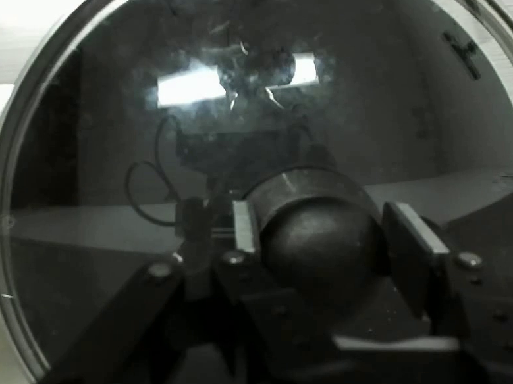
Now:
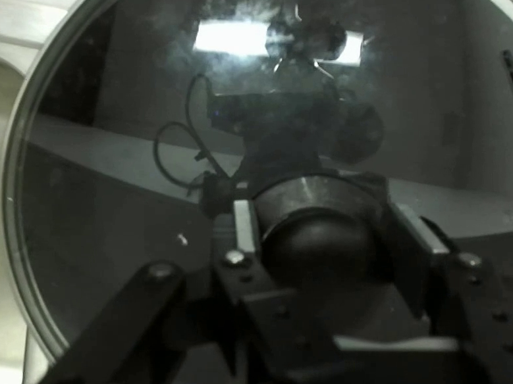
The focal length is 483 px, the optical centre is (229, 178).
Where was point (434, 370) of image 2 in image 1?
on the gripper
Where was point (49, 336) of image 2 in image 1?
out of view
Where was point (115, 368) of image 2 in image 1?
on the gripper
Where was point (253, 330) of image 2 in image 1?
on the gripper
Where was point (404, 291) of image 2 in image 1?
on the gripper
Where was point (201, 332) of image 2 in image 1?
on the gripper
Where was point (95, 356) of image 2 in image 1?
on the gripper
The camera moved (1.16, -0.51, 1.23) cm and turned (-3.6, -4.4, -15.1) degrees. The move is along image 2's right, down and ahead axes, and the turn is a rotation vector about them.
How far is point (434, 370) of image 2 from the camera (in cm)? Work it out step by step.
Match in image 1: it moves with the camera, so can't triangulate
Depth ≈ 9.1 cm
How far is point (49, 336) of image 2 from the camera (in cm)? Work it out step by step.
Match in image 1: out of view, so can't triangulate
Depth ≈ 21.6 cm
